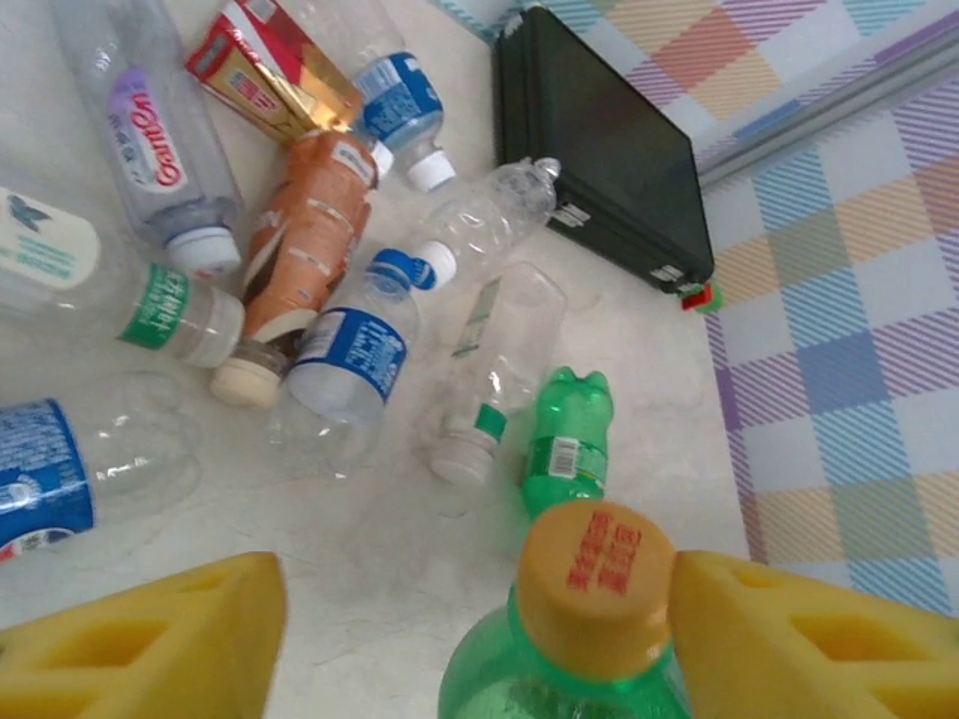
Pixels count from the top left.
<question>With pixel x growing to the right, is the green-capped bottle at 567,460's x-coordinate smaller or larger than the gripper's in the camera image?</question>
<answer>larger</answer>
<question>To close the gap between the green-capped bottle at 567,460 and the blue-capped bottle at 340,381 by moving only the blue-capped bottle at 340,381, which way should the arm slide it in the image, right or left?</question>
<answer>right</answer>
